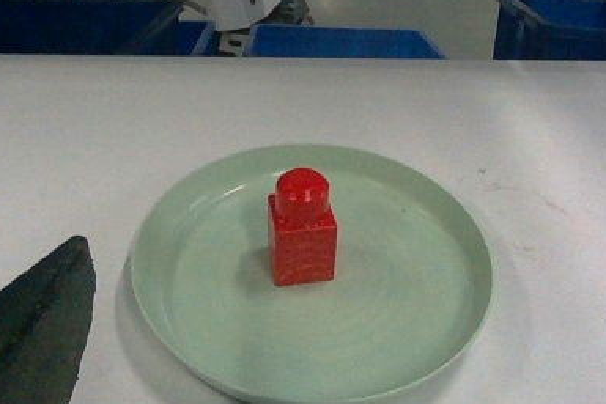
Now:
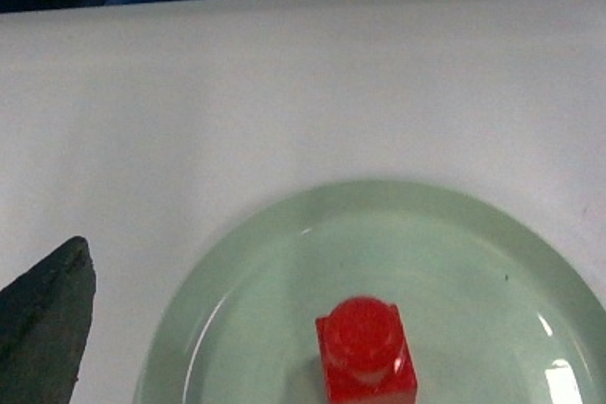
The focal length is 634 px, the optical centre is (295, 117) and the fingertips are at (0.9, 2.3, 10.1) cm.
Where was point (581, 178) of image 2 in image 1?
[459, 163]
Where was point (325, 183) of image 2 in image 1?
[276, 145]
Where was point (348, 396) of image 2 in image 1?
[290, 237]
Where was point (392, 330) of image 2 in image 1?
[323, 190]
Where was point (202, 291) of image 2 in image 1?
[179, 205]
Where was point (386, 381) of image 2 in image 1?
[318, 219]
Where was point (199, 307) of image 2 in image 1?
[175, 215]
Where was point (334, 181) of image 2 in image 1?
[282, 144]
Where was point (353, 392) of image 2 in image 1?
[293, 232]
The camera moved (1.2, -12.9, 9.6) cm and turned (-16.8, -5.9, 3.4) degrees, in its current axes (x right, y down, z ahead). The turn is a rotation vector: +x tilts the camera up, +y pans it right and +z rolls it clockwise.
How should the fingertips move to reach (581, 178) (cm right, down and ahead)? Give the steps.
Match in image 1: (459, 163)
Lens distortion: small
Without the rotation = (459, 163) rotated by (16.8, 5.9, -3.4) degrees = (533, -40)
Shift in y = -40 - 178 = -218 px
Pixels from centre = -40 - 117 = -157 px
Depth = (focal length * move down - pixels from centre * move ahead) / shift = (634 * (-12.9) - (-157) * 9.6) / (-218) = (-8178.6 - (-1507.2)) / (-218) = -6671.4 / (-218) = 30.6 cm
Right of the camera = (x - centre x) * depth / focal length = (581 - 295) * 30.6 / 634 = 13.8 cm
Down from the camera = (y - centre y) * depth / focal length = (178 - 117) * 30.6 / 634 = 2.9 cm
From the fingertips = (right, down, depth) - fingertips = (13.8, 2.9, 30.6) - (0.9, 2.3, 10.1) = (12.9, 0.6, 20.5) cm
Between the fingers? no
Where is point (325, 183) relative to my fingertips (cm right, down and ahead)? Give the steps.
Match in image 1: (276, 145)
Lens distortion: small
Without the rotation = (276, 145) rotated by (16.8, 5.9, -3.4) degrees = (338, -45)
Shift in y = -45 - 183 = -228 px
Pixels from centre = -45 - 117 = -162 px
Depth = (focal length * move down - pixels from centre * move ahead) / shift = (634 * (-12.9) - (-162) * 9.6) / (-228) = (-8178.6 - (-1555.2)) / (-228) = -6623.4 / (-228) = 29.0 cm
Right of the camera = (x - centre x) * depth / focal length = (325 - 295) * 29.0 / 634 = 1.4 cm
Down from the camera = (y - centre y) * depth / focal length = (183 - 117) * 29.0 / 634 = 3.0 cm
From the fingertips = (right, down, depth) - fingertips = (1.4, 3.0, 29.0) - (0.9, 2.3, 10.1) = (0.5, 0.7, 18.9) cm
Between the fingers? no
